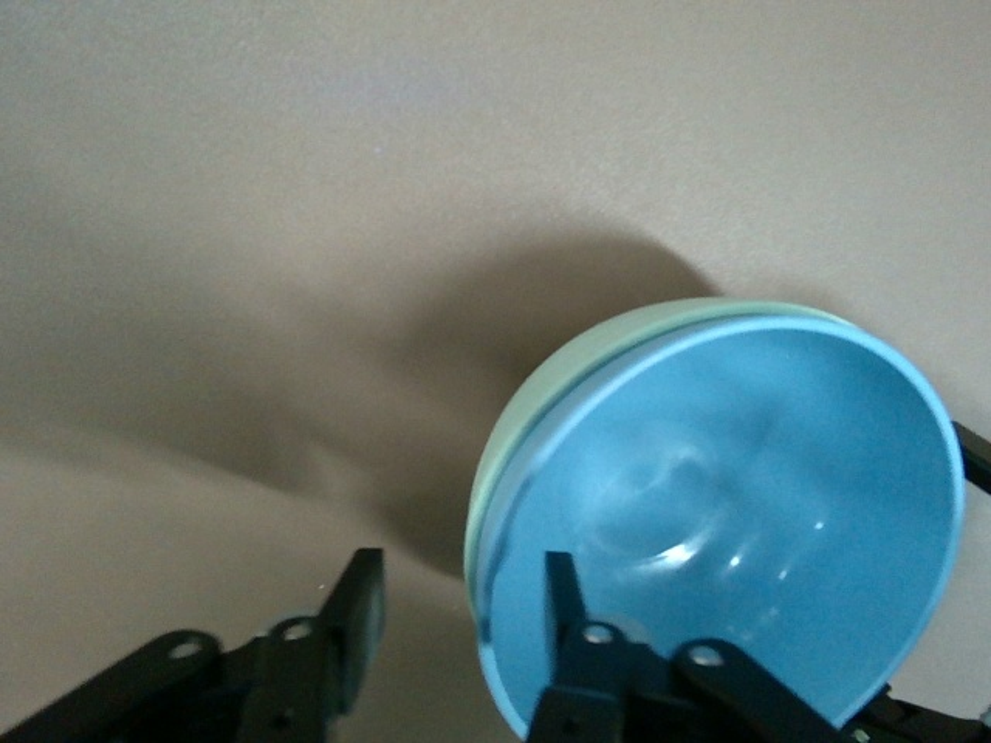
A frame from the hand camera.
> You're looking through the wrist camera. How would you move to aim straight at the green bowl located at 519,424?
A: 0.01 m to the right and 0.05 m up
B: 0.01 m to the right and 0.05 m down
A
